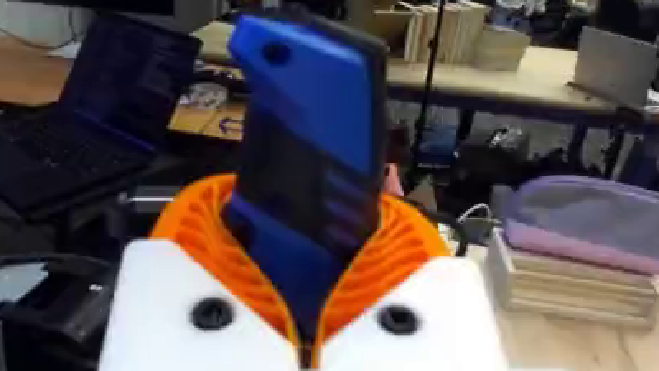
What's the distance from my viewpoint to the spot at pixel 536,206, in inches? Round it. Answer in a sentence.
The photo places the spot at pixel 536,206 at a depth of 30 inches.
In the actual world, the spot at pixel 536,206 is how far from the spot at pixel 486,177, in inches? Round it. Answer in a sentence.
The distance from the spot at pixel 536,206 to the spot at pixel 486,177 is 66 inches.
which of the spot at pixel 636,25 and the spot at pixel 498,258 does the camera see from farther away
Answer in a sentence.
Of the two, the spot at pixel 636,25 and the spot at pixel 498,258, the farther is the spot at pixel 636,25.
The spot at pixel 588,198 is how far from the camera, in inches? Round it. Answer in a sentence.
The camera is separated from the spot at pixel 588,198 by 29 inches.
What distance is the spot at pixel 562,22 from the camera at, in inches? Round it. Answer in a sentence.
In this image, the depth of the spot at pixel 562,22 is roughly 212 inches.
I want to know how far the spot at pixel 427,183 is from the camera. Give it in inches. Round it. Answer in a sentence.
The range from the camera to the spot at pixel 427,183 is 43 inches.
